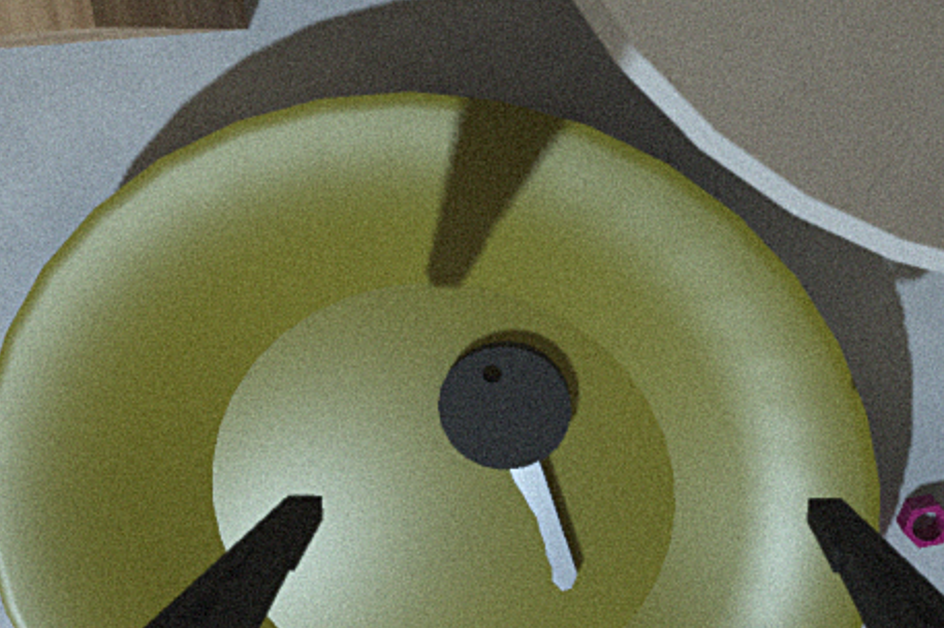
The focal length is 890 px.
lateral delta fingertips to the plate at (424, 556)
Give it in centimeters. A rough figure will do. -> Best guess: 3 cm to the left.
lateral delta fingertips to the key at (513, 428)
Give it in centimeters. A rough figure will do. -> Best guess: 1 cm to the left.
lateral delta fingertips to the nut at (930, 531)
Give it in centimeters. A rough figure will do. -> Best guess: 8 cm to the right.
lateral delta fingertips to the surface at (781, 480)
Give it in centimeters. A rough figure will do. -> Best guess: 4 cm to the right.
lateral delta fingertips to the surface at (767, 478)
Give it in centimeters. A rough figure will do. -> Best guess: 4 cm to the right.
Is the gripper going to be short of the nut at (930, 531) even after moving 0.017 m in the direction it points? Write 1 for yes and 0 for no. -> 1
